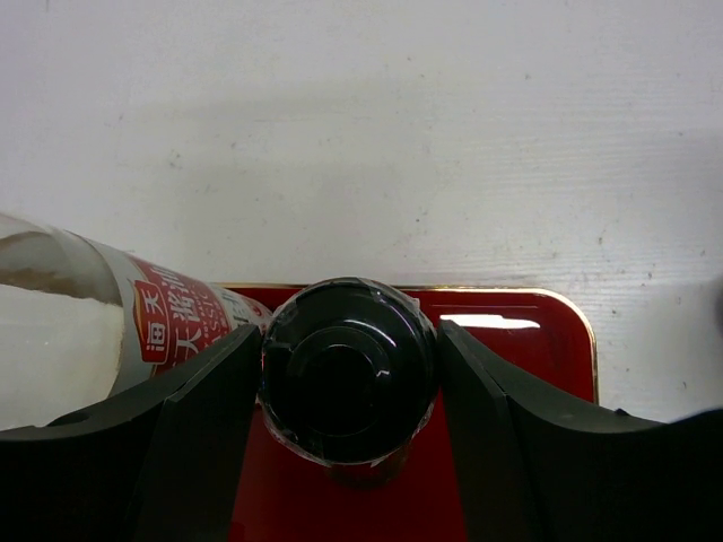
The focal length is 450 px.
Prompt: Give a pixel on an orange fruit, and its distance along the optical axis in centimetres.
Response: I don't see an orange fruit.

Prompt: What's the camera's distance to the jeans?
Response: No jeans in view, so I can't say.

Prompt: Which is farther from the spot the photo was taken from, the point at 481,40 or the point at 603,305?
Response: the point at 481,40

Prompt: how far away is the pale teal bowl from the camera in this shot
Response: I can't spot any pale teal bowl.

Prompt: Give me the range from the camera to the short black-capped bottle.
Response: roughly 12.3cm

